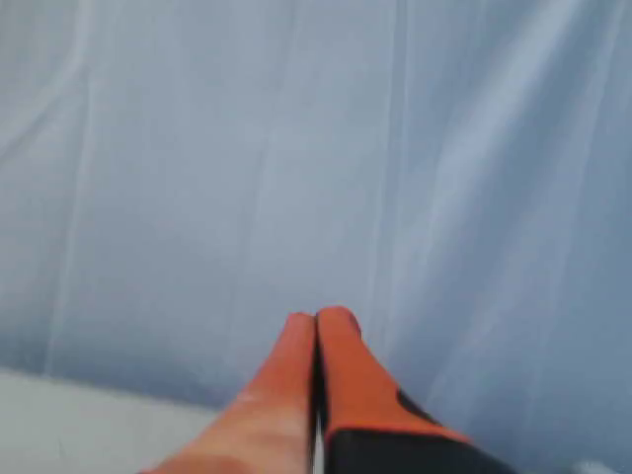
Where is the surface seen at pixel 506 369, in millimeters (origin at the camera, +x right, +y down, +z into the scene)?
(180, 144, 461)

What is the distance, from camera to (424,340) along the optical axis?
1.522 feet

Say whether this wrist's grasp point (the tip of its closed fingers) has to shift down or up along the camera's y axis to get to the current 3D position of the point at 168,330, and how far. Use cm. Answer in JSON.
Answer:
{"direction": "down", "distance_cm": 7.9}

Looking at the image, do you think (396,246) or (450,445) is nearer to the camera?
(450,445)

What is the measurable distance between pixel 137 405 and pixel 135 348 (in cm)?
6.4

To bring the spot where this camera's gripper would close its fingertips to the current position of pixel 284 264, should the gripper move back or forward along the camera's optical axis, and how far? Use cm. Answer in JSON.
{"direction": "forward", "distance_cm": 34.8}

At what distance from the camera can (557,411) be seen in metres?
0.459

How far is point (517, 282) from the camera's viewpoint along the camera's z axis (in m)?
0.453

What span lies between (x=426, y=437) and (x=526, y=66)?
1.416 feet

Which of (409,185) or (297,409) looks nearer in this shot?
(297,409)

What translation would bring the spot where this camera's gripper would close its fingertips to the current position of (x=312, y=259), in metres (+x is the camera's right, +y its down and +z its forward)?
(-0.004, 0.008, 0.346)

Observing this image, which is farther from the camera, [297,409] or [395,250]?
[395,250]

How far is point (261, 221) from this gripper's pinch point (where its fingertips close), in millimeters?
351

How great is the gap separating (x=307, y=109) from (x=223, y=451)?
408 millimetres

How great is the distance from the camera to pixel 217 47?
0.450m

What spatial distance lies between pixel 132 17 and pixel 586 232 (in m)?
0.457

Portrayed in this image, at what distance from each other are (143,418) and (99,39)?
34.5 centimetres

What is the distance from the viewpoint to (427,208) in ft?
1.484

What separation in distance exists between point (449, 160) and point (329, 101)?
0.403ft

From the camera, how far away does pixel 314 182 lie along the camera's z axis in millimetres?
458

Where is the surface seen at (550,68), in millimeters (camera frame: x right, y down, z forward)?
(205, -128, 428)

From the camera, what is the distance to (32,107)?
0.471m

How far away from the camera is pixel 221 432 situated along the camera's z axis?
7.0 centimetres

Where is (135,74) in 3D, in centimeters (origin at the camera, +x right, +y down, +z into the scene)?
(-16.8, -13.3, 45.9)

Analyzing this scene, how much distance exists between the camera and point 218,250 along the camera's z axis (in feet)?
1.547
